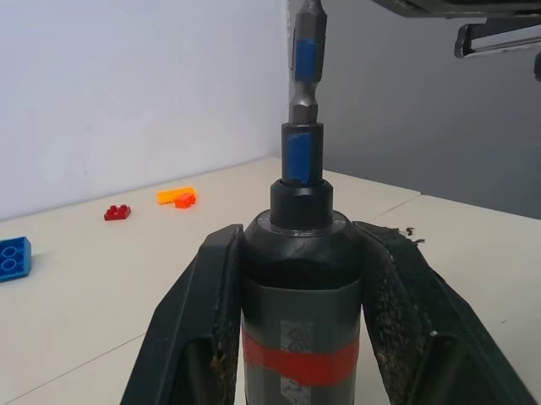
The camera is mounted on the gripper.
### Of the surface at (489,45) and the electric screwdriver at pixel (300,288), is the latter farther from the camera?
No

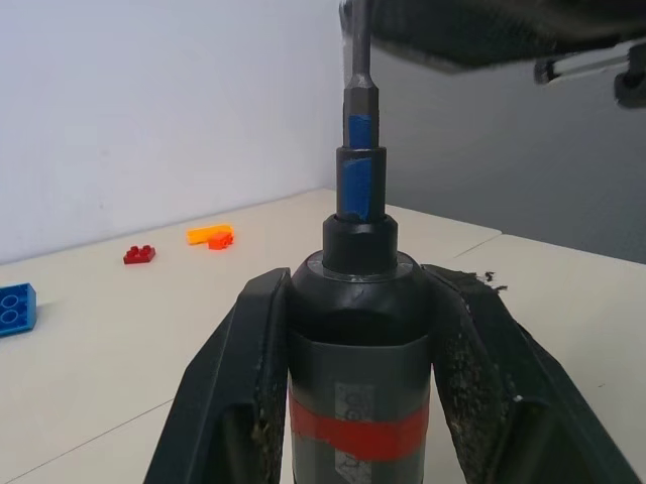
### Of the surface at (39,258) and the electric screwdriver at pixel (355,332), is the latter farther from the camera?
No

